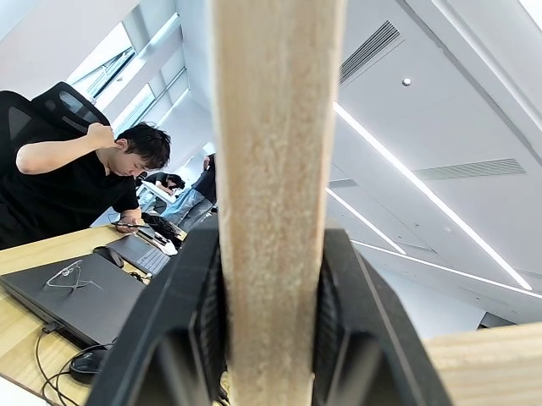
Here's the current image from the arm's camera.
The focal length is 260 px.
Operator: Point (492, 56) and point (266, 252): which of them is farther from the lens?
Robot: point (492, 56)
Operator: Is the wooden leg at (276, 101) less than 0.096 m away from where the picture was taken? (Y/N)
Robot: Y
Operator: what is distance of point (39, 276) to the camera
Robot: roughly 0.559 m
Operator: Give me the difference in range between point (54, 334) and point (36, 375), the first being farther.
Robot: roughly 0.091 m
